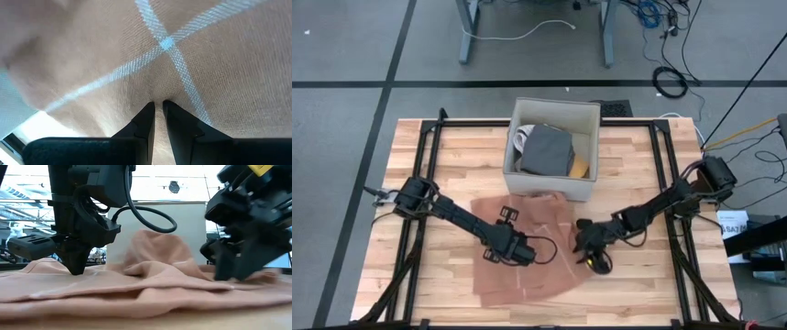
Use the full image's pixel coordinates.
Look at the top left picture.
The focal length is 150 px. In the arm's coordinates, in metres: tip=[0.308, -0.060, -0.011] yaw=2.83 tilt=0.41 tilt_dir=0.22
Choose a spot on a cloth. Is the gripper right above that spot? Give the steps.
Cloth: pixel (159, 106)
Going straight down, the gripper lands at: (160, 109)
Gap right in the image ≈ -0.002 m
Gap up in the image ≈ 0.003 m
Image right, in the arm's axes = (cos(yaw), sin(yaw)) = (cos(2.83), sin(2.83)) = (-0.952, 0.307)
Image up, in the arm's axes = (-sin(yaw), cos(yaw)) = (-0.307, -0.952)
Move = gap right * image right + gap up * image up = -0.002 * (-0.952, 0.307) + 0.003 * (-0.307, -0.952) = (0.001, -0.003) m
Target = tip + move = (0.308, -0.060) + (0.001, -0.003) = (0.309, -0.063) m
Length of the move = sqrt(0.001^2 + (-0.003)^2) = 0.003 m
Lined up (within 0.02 m)? 0.003 < 0.02, so yes
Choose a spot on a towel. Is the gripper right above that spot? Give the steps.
Towel: pixel (159, 97)
Going straight down, the gripper lands at: (160, 109)
Gap right in the image ≈ -0.002 m
Gap up in the image ≈ 0.011 m
Image right, in the arm's axes = (cos(yaw), sin(yaw)) = (cos(2.83), sin(2.83)) = (-0.952, 0.307)
Image up, in the arm's axes = (-sin(yaw), cos(yaw)) = (-0.307, -0.952)
Move = gap right * image right + gap up * image up = -0.002 * (-0.952, 0.307) + 0.011 * (-0.307, -0.952) = (-0.001, -0.011) m
Target = tip + move = (0.308, -0.060) + (-0.001, -0.011) = (0.307, -0.071) m
Length of the move = sqrt((-0.001)^2 + (-0.011)^2) = 0.011 m
Lined up (within 0.02 m)? 0.011 < 0.02, so yes
